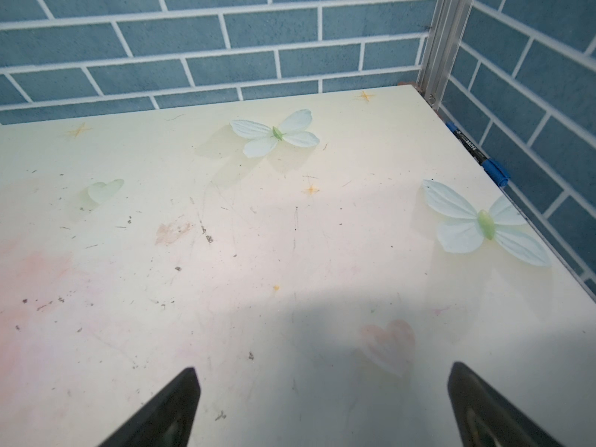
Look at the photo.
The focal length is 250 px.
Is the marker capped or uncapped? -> Capped
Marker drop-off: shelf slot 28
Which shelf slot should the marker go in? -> Slot 28
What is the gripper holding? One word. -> Nothing
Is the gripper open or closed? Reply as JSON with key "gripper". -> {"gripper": "open"}
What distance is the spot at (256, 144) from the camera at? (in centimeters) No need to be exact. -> Roughly 31 cm
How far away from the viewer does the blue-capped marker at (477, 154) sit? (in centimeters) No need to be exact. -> Roughly 29 cm
